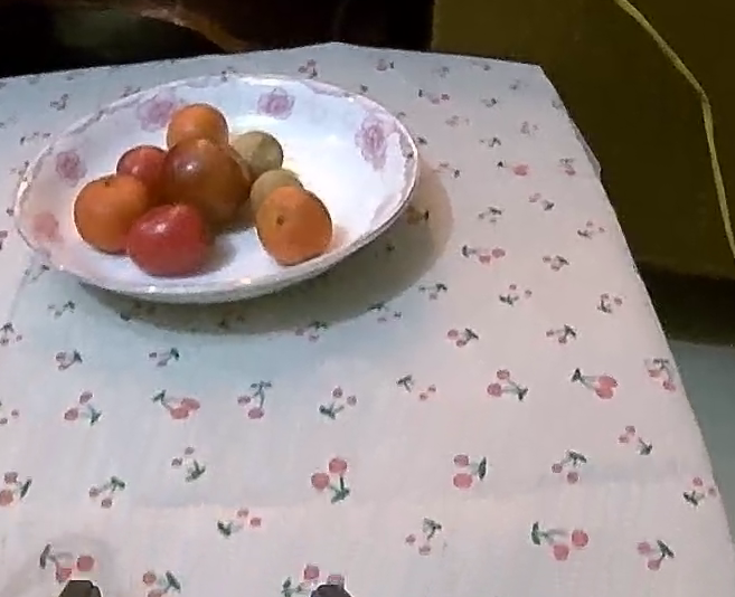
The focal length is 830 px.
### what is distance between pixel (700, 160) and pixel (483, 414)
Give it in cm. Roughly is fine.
35 cm

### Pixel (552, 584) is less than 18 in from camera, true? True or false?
true

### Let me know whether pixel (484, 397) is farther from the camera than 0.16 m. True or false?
true

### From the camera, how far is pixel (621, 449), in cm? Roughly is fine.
28 cm

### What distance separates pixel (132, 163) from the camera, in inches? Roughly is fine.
15 in

